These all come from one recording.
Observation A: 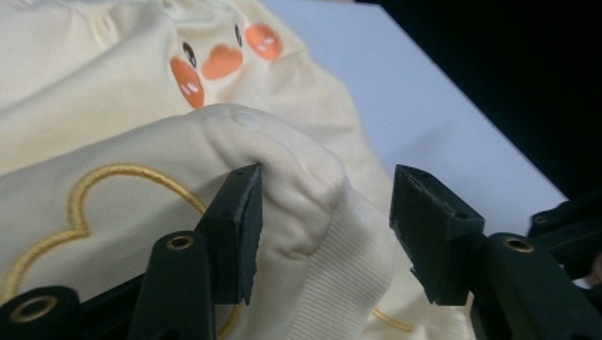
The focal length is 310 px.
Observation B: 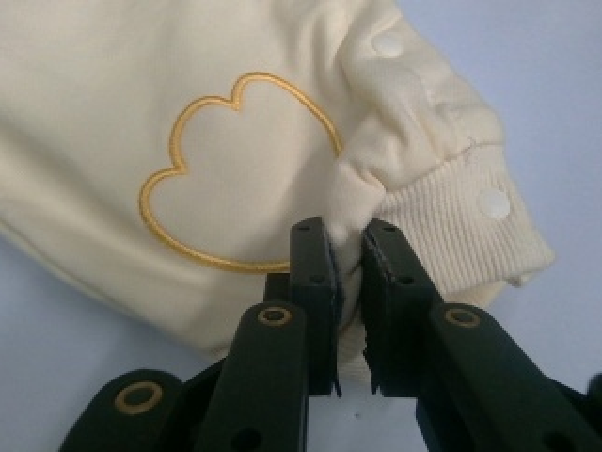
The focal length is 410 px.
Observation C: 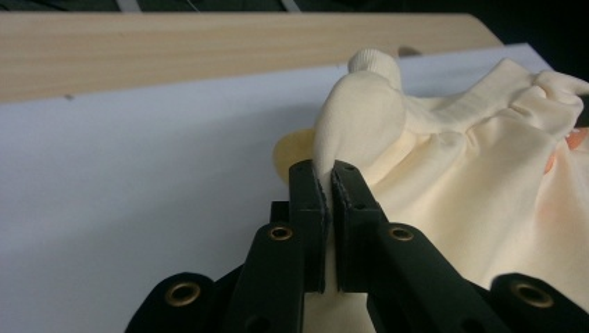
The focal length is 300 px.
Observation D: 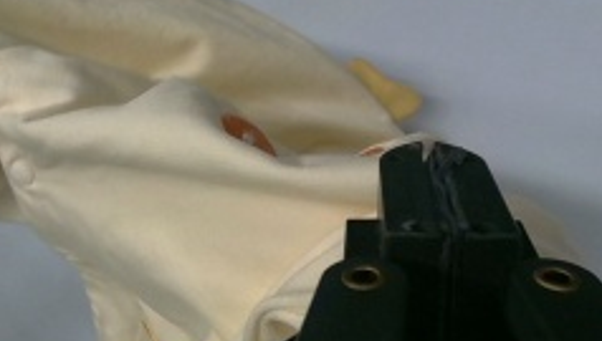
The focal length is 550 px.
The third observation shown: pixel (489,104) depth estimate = 20.8 cm
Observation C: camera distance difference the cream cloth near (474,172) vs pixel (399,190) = 2.8 cm
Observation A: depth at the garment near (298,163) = 12.1 cm
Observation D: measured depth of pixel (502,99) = 30.8 cm
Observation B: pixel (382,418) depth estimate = 12.6 cm
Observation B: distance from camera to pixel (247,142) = 11.3 cm
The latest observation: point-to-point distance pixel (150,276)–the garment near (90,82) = 7.3 cm
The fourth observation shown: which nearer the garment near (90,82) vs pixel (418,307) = pixel (418,307)
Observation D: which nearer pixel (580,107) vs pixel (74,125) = pixel (74,125)
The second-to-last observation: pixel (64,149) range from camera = 15.4 cm
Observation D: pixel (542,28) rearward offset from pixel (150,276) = 15.0 cm
